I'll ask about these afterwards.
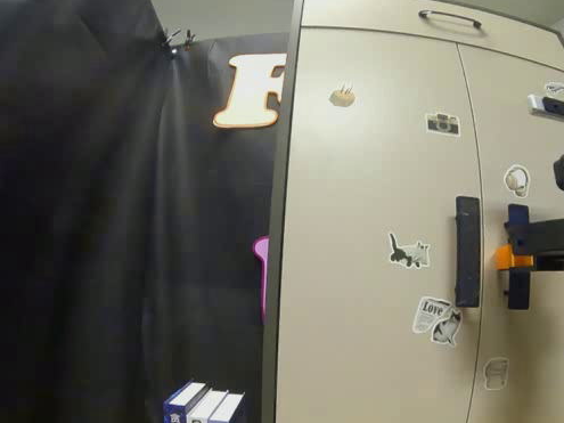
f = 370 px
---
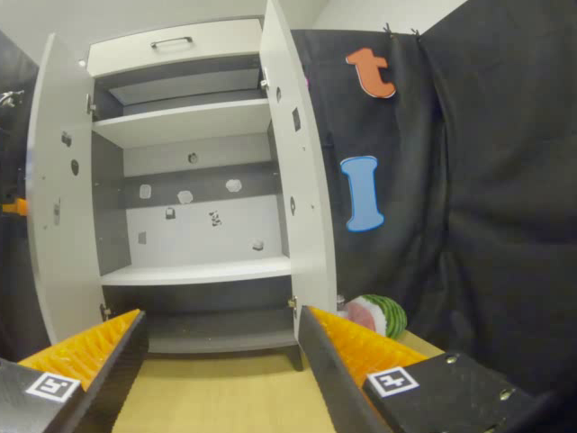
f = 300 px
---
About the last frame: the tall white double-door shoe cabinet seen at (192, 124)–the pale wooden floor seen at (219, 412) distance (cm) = 34.8
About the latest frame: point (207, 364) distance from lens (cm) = 29.6
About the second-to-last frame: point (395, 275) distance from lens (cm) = 40.0
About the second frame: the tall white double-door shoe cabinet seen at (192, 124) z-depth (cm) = 30.7
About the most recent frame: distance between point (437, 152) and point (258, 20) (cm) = 36.9
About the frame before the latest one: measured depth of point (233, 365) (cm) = 83.4
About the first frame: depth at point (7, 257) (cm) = 42.7
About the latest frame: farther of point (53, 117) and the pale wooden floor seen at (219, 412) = pale wooden floor seen at (219, 412)
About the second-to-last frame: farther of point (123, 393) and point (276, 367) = point (123, 393)
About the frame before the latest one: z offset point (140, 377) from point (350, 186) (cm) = 33.6
